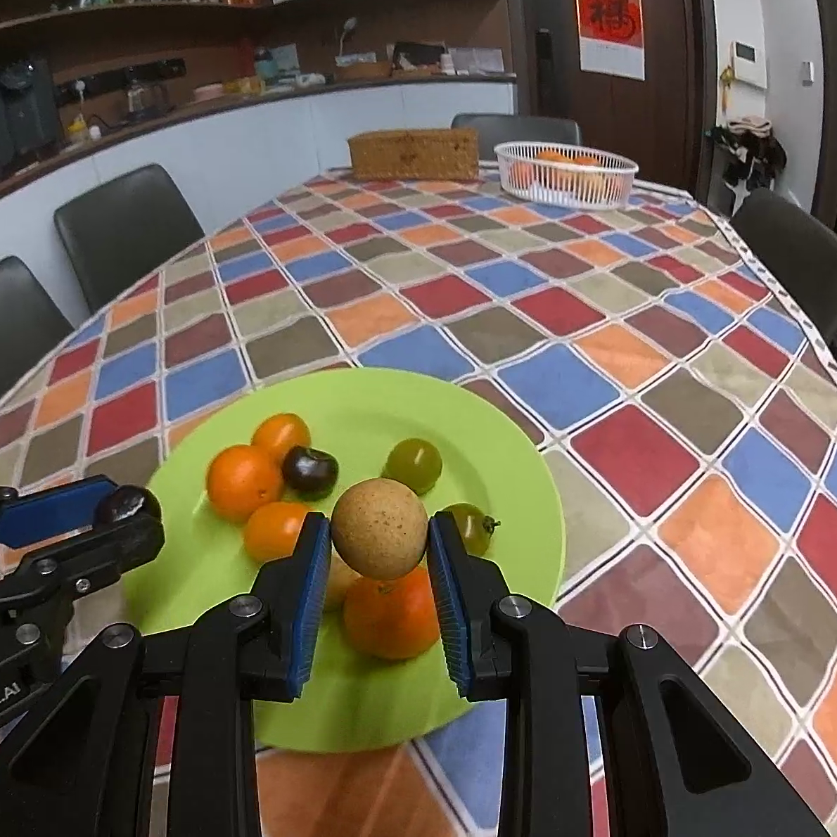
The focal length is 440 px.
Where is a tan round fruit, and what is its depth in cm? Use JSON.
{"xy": [380, 537], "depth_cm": 11.2}
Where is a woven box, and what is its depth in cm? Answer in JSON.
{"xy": [413, 153], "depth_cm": 72.8}
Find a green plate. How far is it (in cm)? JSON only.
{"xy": [513, 486], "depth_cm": 20.3}
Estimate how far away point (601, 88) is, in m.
1.463
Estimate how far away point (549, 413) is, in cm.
26.0
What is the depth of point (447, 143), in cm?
70.0
